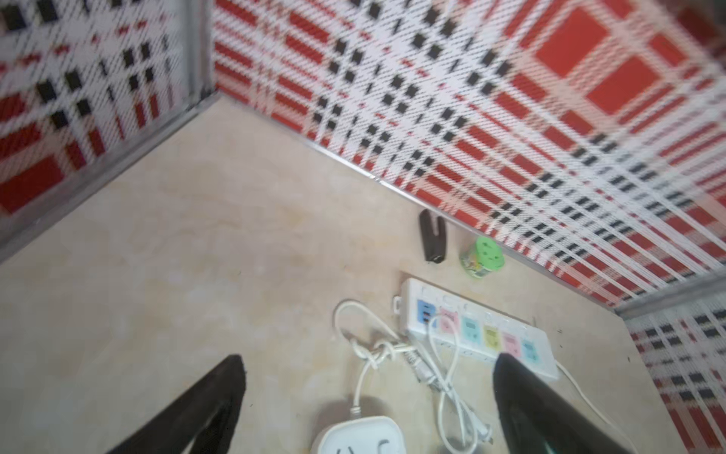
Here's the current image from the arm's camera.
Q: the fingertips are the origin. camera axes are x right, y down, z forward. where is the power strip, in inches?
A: (7.9, 4.7, 12.9)
